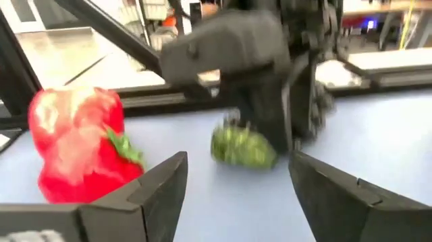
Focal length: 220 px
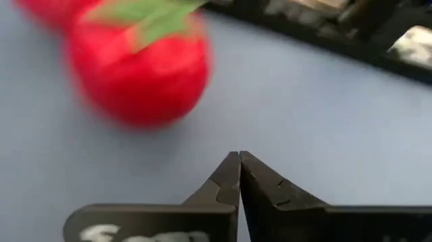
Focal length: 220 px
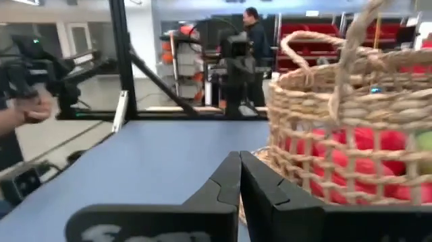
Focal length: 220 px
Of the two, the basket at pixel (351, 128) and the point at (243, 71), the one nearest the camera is the basket at pixel (351, 128).
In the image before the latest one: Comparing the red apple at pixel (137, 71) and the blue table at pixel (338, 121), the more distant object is the blue table.
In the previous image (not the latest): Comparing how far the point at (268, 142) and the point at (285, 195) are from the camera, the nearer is the point at (285, 195).
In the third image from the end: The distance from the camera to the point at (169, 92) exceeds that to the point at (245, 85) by 14.7 cm.
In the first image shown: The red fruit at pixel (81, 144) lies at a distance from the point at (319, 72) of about 30.2 cm.
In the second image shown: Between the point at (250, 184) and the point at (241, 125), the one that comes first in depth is the point at (250, 184).
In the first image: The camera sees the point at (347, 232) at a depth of 6.5 cm.
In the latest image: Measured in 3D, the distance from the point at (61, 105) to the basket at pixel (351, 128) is 88.0 cm.
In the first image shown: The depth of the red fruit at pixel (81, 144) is 13.6 cm.
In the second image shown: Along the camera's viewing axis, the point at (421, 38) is 24.2 cm out.
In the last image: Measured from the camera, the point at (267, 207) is 6.2 cm away.
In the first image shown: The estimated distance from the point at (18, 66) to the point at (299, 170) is 31.3 cm.
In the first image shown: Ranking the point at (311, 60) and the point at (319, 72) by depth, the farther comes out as the point at (319, 72).
